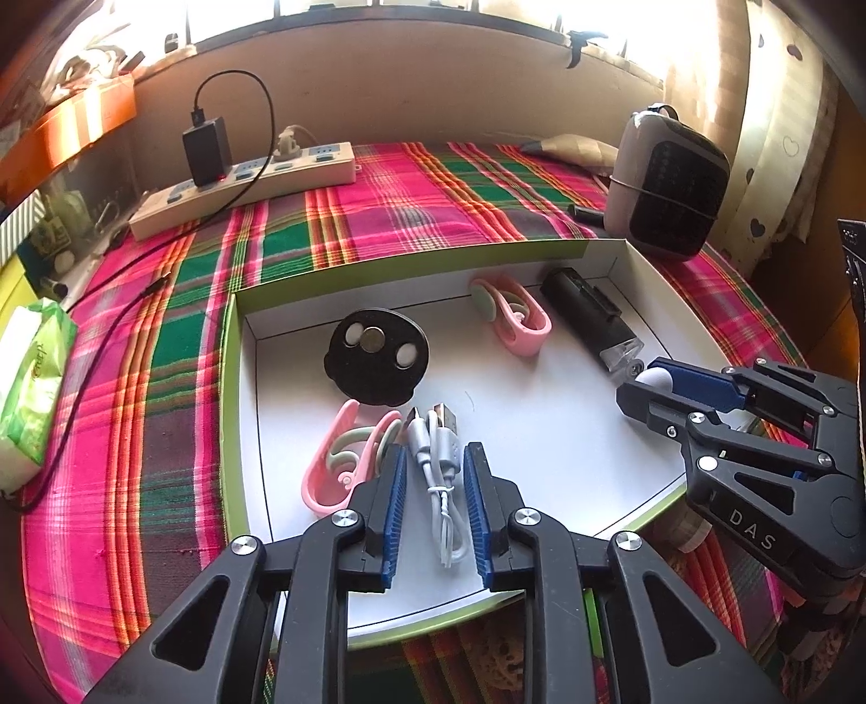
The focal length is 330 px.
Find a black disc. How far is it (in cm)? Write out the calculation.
Location: (378, 363)
Edge pixels: (330, 341), (424, 374)
Apparent size = sqrt((424 - 330)**2 + (374 - 341)**2) = 100 px
Physical size ~ 4.4 cm
Depth = focal length * physical size / apparent size = 330 * 4.4 / 100 = 14.5 cm
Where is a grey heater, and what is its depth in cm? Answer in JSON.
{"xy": [669, 182], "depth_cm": 18.8}
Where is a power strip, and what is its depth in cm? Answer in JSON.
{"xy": [244, 179], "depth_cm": 24.4}
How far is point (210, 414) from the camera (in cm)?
13.5
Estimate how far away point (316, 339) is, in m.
0.162
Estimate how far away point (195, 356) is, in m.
0.153
